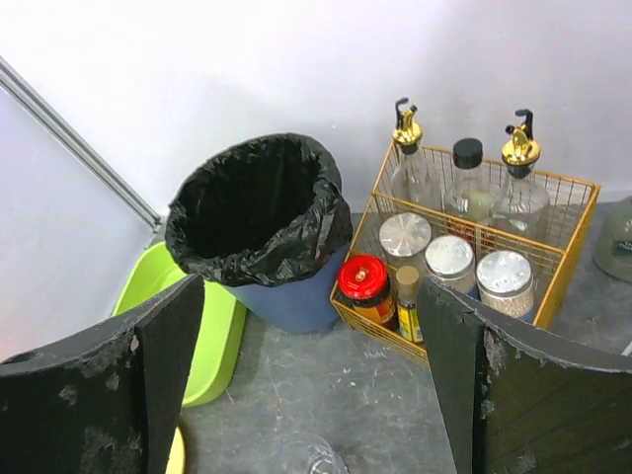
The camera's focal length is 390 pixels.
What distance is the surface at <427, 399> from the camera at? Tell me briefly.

Around 0.553 metres.

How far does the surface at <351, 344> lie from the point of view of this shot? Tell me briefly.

Its depth is about 0.645 metres.

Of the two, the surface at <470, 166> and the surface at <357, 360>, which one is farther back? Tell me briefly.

The surface at <357, 360>, by depth.

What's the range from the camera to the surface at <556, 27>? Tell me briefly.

0.485 metres, roughly.

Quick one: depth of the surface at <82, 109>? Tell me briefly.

The surface at <82, 109> sits about 0.807 metres away.

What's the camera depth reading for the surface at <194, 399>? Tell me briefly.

Estimated at 0.597 metres.

